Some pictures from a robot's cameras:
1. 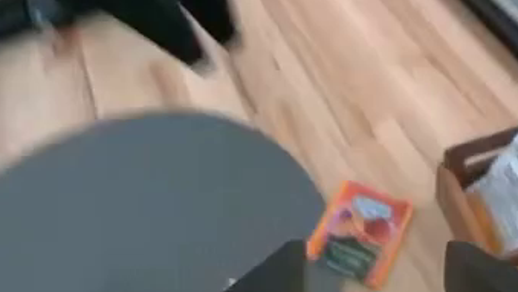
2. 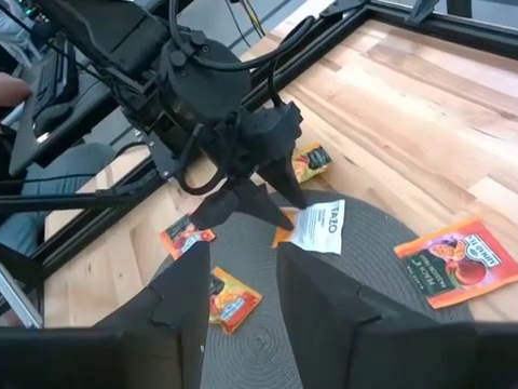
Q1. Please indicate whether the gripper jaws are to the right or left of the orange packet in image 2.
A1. Left.

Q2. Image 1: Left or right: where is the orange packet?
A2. Right.

